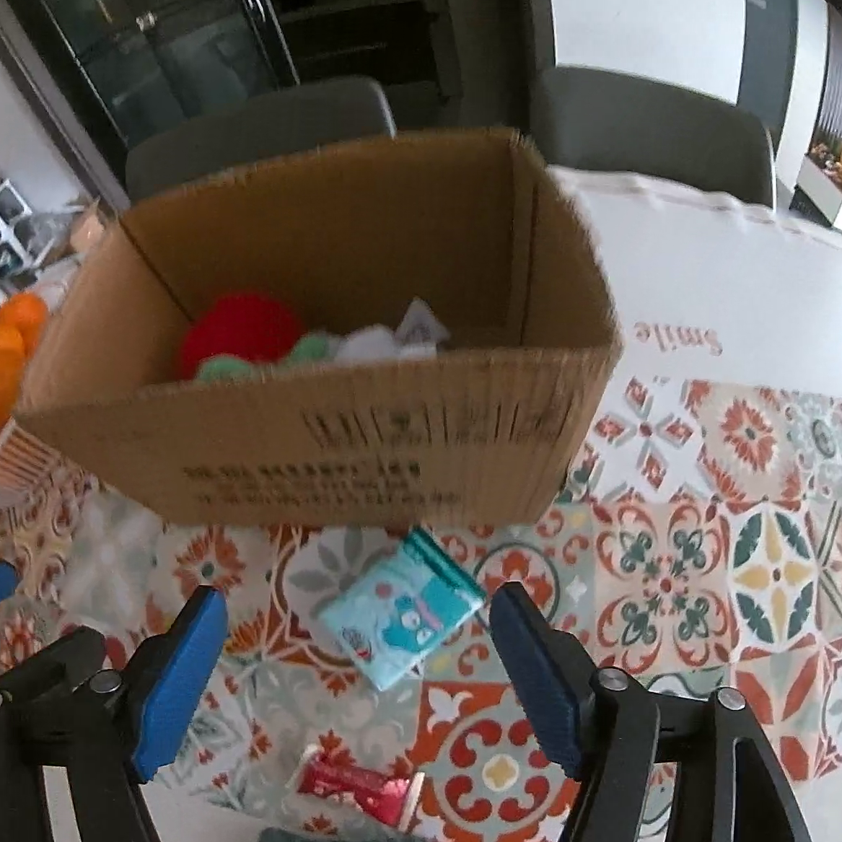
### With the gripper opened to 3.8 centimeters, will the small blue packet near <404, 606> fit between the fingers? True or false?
False.

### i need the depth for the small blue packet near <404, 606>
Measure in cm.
I'd say 20.6 centimeters.

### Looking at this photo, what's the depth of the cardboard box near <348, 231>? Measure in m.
It's about 0.222 meters away.

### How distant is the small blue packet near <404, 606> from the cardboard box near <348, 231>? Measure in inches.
Roughly 7.9 inches in a straight line.

